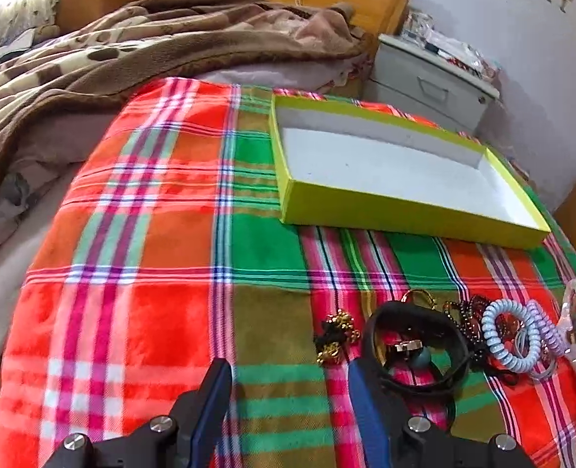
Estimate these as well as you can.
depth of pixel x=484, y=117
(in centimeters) 77.9 centimeters
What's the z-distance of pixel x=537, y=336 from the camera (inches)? 5.8 inches
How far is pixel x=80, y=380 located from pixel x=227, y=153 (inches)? 7.8 inches
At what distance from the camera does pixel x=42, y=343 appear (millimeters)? 108 millimeters
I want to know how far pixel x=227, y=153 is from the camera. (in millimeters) 245 millimeters
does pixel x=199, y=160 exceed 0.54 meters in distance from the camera No
